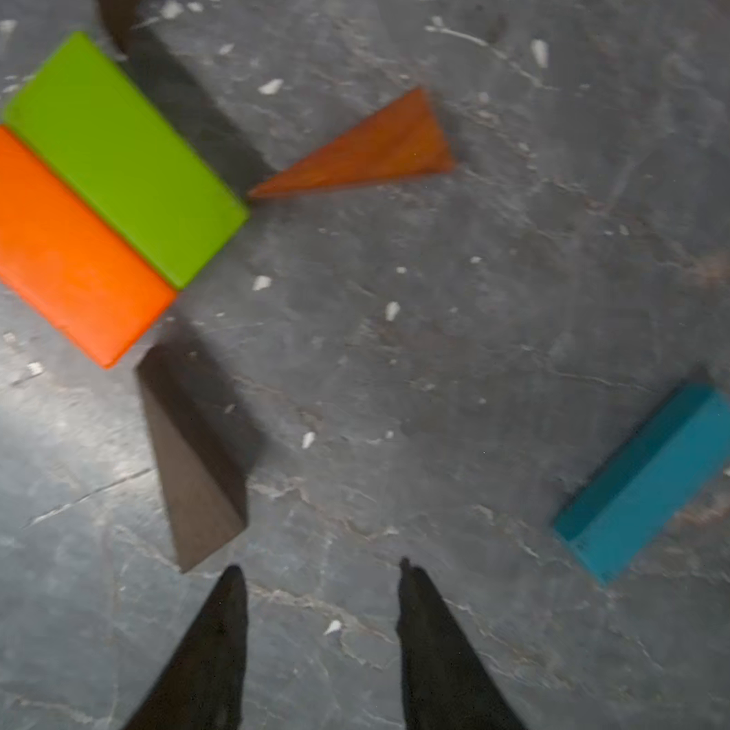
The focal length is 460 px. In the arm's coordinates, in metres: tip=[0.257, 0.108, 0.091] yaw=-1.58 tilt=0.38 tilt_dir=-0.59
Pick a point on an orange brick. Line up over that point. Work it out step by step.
Orange brick: at (13, 214)
Spot straight below the gripper: (286, 433)
Gap right in the image ≈ -0.074 m
Gap up in the image ≈ 0.071 m
Image right, in the arm's axes = (cos(yaw), sin(yaw)) = (cos(-1.58), sin(-1.58)) = (-0.009, -1.000)
Image up, in the arm's axes = (-sin(yaw), cos(yaw)) = (1.000, -0.009)
Move = gap right · image right + gap up · image up = -0.074 · (-0.009, -1.000) + 0.071 · (1.000, -0.009) = (0.072, 0.073) m
Goal = tip + move = (0.257, 0.108) + (0.072, 0.073) = (0.329, 0.181) m
Distance to move = √(0.072² + 0.073²) = 0.103 m
Lined up before moving (within 0.02 m)? 0.103 ≥ 0.02, so no
